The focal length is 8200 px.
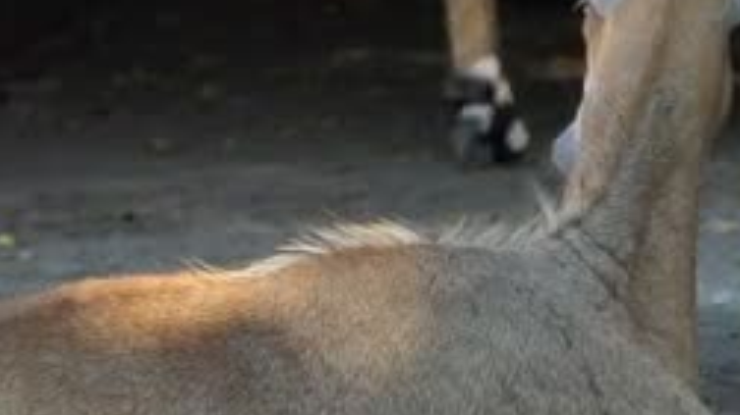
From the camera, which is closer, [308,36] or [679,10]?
[679,10]

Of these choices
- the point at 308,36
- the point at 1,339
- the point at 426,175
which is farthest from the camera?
the point at 308,36

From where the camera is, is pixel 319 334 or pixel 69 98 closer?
pixel 319 334

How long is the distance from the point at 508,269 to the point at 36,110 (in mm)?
17106

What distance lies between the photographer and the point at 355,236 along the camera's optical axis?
13.5m

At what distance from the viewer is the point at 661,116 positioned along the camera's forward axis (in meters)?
13.7

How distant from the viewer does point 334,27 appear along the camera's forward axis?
33761 mm

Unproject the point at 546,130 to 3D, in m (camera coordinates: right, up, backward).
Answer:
(0.64, 0.28, -29.68)

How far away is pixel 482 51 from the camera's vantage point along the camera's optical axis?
2834cm

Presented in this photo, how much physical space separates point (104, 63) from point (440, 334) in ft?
64.0

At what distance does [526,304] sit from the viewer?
520 inches

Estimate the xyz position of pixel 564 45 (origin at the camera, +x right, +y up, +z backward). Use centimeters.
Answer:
(78, 65, -3287)

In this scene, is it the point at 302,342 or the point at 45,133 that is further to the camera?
the point at 45,133

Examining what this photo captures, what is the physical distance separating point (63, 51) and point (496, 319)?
19.8m

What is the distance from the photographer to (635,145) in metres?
13.7

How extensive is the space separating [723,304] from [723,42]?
8.76m

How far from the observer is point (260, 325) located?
1286 cm

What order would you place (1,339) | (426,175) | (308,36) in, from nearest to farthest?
(1,339) < (426,175) < (308,36)

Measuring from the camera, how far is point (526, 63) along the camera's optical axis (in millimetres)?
32153

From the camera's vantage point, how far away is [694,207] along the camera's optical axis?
13.9 meters

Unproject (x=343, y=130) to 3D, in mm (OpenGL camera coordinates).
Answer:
(-96, 276, -29554)

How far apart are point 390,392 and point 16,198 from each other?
14.2 m

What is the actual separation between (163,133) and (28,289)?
629cm
